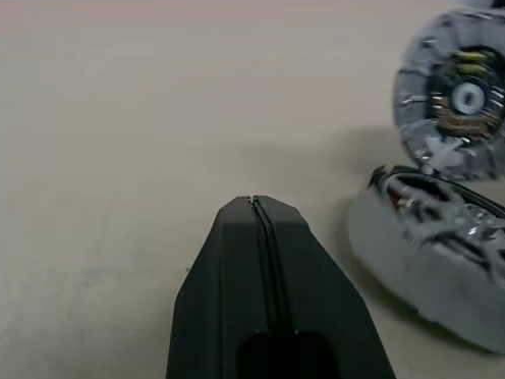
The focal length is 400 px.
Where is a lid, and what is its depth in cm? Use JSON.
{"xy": [468, 92], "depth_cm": 17.2}
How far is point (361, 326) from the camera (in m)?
0.06
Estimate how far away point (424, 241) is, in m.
0.13
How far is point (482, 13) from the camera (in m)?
0.16
